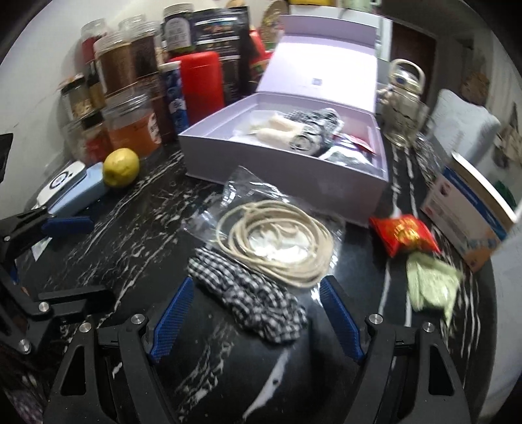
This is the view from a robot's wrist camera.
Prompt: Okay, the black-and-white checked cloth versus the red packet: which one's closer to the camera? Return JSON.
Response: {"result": "black-and-white checked cloth"}

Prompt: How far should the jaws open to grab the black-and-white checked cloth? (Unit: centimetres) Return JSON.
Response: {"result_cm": 3.2}

